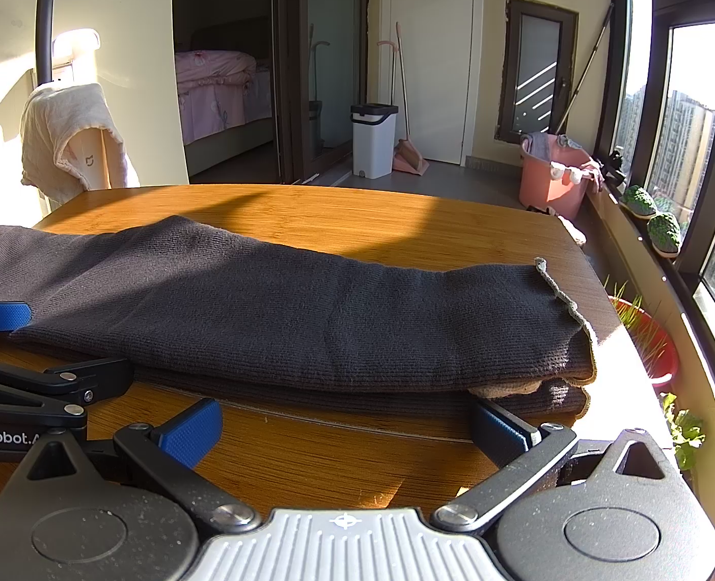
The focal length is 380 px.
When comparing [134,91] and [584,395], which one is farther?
[134,91]

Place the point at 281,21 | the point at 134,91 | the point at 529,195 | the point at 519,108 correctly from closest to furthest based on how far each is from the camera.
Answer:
the point at 134,91 < the point at 281,21 < the point at 529,195 < the point at 519,108

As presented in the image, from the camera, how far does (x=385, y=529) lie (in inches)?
2.07

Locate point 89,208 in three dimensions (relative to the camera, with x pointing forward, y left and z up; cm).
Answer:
(37.8, 33.0, 10.8)

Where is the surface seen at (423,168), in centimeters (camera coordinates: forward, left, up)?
(220.7, -40.1, 74.4)

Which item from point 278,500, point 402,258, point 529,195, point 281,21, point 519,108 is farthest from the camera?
point 519,108

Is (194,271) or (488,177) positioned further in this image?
(488,177)

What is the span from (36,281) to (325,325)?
0.803 feet

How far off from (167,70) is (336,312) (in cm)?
95.5

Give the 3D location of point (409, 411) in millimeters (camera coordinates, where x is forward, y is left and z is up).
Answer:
(162, -23, -54)

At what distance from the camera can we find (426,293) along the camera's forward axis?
0.210 meters

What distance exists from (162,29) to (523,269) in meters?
1.013

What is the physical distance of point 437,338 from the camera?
6.85 inches

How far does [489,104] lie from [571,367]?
2.458 m

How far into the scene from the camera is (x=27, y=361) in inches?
6.77

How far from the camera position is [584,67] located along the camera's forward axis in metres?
1.744

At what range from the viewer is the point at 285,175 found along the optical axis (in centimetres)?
179.8

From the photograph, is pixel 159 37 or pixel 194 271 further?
pixel 159 37

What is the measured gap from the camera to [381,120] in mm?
1876

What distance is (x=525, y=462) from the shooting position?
0.072m

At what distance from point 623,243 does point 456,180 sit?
1065 mm

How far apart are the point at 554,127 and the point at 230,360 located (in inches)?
99.44

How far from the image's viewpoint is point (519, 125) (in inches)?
84.64
